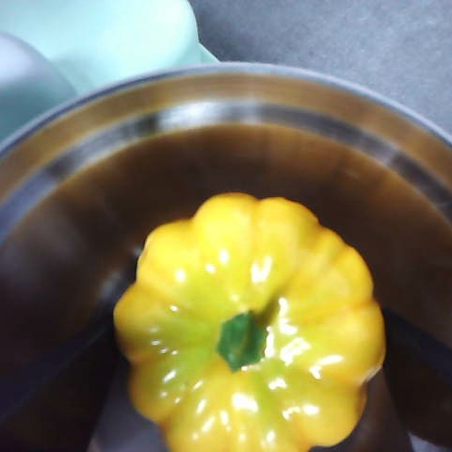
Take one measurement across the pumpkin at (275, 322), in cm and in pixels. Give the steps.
Physical size ~ 6.5 cm
Endpoints: (115, 322), (382, 322)
Size in pixels = 382 - 115 = 267 px
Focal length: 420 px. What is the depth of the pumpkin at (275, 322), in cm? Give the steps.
Distance = focal length * physical size / size in pixels = 420 * 6.5 / 267 = 10.2 cm
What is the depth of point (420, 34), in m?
0.268
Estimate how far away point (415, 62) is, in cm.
26.4
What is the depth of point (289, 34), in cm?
26.0
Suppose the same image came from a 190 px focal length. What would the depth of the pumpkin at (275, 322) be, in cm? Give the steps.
Distance = focal length * physical size / size in pixels = 190 * 6.5 / 267 = 4.6 cm
